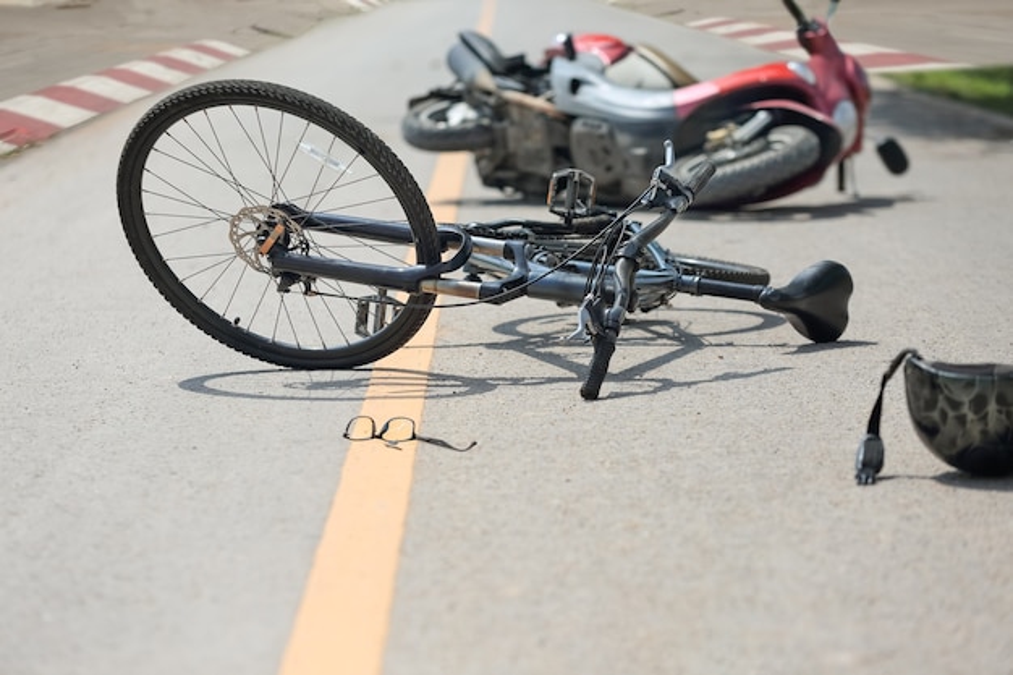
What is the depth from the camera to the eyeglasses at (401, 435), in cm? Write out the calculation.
Edges: (343, 429), (477, 441)
True size parallel to the image plane ≈ 37.9 cm
Size in pixels = √((477 − 343)² + (441 − 429)²) = 135 px
Focal length ≈ 1790 px
Depth = focal length × true size / size in pixels = 1790 × 37.9 / 135 = 502.5 cm
